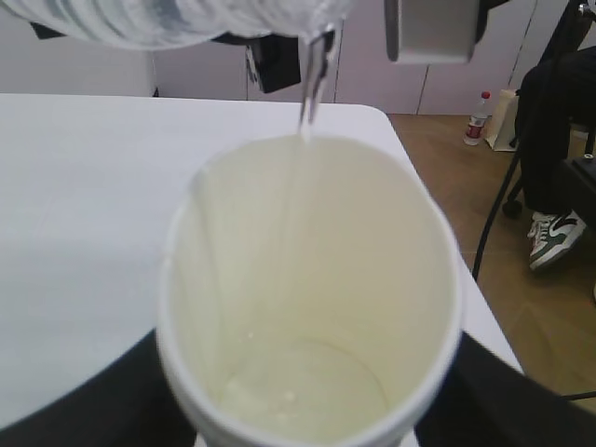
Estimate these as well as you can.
1. How far is the point at (406, 112) from me, looking through this camera?
A: 52.2cm B: 110.1cm C: 232.4cm
C
2. Please tell me whether the point at (45, 123) or the point at (19, 224) is farther from the camera.
A: the point at (45, 123) B: the point at (19, 224)
A
3. Which lies at a shorter distance from the camera: the point at (274, 125) or the point at (105, 354)?
A: the point at (274, 125) B: the point at (105, 354)
B
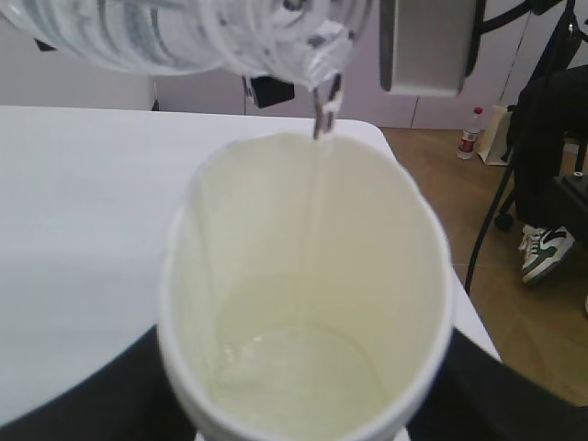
4. How far is the point at (212, 91) from me, looking through this camera?
A: 293.2cm B: 205.5cm
B
5. Please tell me whether the point at (37, 345) or the point at (130, 277) is farther from the camera.
A: the point at (37, 345) B: the point at (130, 277)
B
6. Which lies at a shorter distance from the camera: the point at (30, 305) or the point at (390, 128)?
A: the point at (30, 305) B: the point at (390, 128)
A
